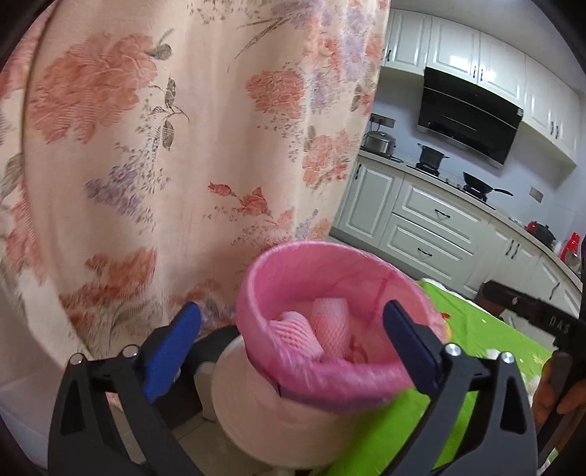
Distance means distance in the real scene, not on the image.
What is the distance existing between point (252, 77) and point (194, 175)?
0.140 metres

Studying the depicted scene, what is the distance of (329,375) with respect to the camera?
0.145m

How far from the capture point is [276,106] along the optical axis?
0.247m

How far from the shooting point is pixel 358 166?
1.632 meters

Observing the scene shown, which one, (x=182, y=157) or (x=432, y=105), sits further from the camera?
(x=432, y=105)

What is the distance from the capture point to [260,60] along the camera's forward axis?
208mm

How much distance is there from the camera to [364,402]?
15.3 centimetres

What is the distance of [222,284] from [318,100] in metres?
0.359

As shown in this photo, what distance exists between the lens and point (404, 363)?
0.263 feet

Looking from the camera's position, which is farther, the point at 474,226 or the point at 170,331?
the point at 474,226

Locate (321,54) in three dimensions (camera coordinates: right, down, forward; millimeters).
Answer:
(49, -314, 281)

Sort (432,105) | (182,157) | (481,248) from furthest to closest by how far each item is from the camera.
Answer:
(432,105) > (481,248) > (182,157)

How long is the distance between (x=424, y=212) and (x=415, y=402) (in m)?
1.537

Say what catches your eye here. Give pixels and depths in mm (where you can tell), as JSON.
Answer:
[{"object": "trash bin", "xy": [329, 378], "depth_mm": 142}, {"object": "floral curtain", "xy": [165, 147], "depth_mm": 189}, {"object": "black range hood", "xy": [469, 114]}]

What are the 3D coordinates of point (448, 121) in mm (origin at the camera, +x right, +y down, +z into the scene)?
(1335, -1020, 1375)

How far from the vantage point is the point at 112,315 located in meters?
0.175

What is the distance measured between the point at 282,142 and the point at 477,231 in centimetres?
163.4

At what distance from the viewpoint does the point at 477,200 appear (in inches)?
46.39
